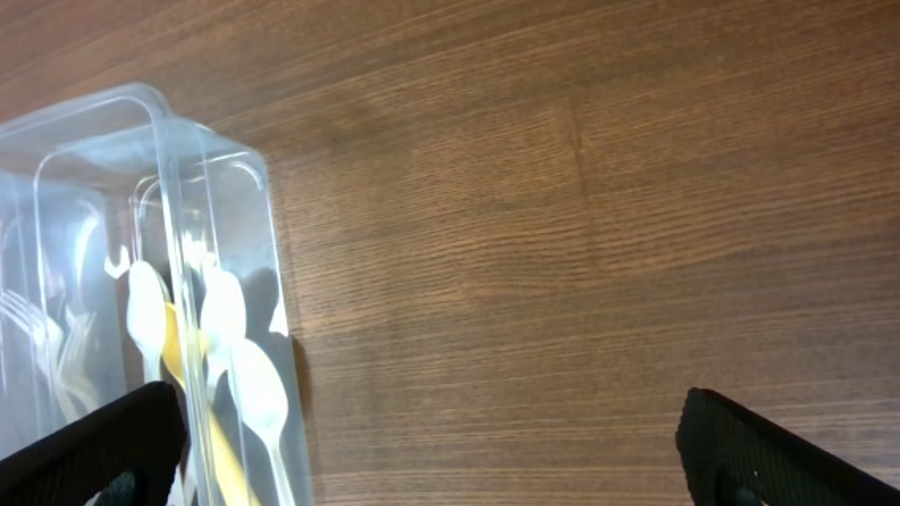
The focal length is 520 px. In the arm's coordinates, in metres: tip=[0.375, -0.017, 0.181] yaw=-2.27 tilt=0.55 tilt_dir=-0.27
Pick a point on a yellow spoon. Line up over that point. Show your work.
Yellow spoon: pixel (235, 484)
Going straight down, the gripper lands at: (518, 307)
Error right in the image ≈ -0.171 m
Error up in the image ≈ -0.112 m
Image right, in the arm's axes = (cos(yaw), sin(yaw)) = (cos(-2.27), sin(-2.27)) = (-0.644, -0.765)
Image up, in the arm's axes = (-sin(yaw), cos(yaw)) = (0.765, -0.644)
Move = error right · image right + error up · image up = -0.171 · (-0.644, -0.765) + (-0.112) · (0.765, -0.644) = (0.024, 0.203) m
New position = tip + move = (0.375, -0.017) + (0.024, 0.203) = (0.399, 0.186) m
Distance to move = √(0.024² + 0.203²) = 0.204 m
Lined up before moving (within 0.02 m)? 0.204 ≥ 0.02, so no
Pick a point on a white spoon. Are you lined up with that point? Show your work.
White spoon: pixel (255, 383)
Going straight down, the gripper lands at: (518, 307)
Error right in the image ≈ -0.155 m
Error up in the image ≈ -0.048 m
Image right, in the arm's axes = (cos(yaw), sin(yaw)) = (cos(-2.27), sin(-2.27)) = (-0.644, -0.765)
Image up, in the arm's axes = (-sin(yaw), cos(yaw)) = (0.765, -0.644)
Move = error right · image right + error up · image up = -0.155 · (-0.644, -0.765) + (-0.048) · (0.765, -0.644) = (0.063, 0.149) m
New position = tip + move = (0.375, -0.017) + (0.063, 0.149) = (0.438, 0.132) m
Distance to move = √(0.063² + 0.149²) = 0.162 m
Lined up (within 0.02 m)? 0.162 ≥ 0.02, so no
